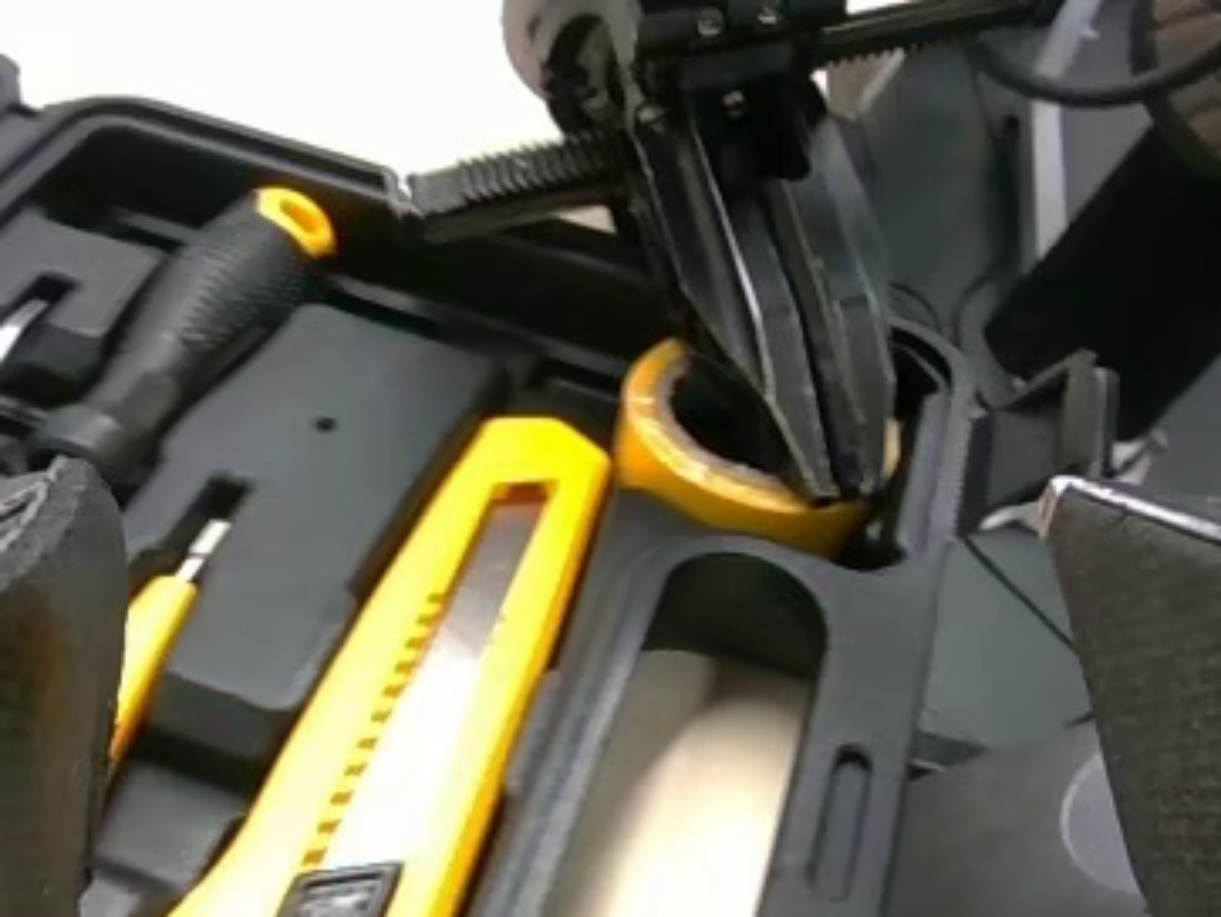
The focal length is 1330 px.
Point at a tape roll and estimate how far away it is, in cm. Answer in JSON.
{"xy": [659, 456], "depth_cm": 23.5}
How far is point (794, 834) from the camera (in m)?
0.20
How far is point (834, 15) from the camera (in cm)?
21.2
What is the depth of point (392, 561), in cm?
23.5
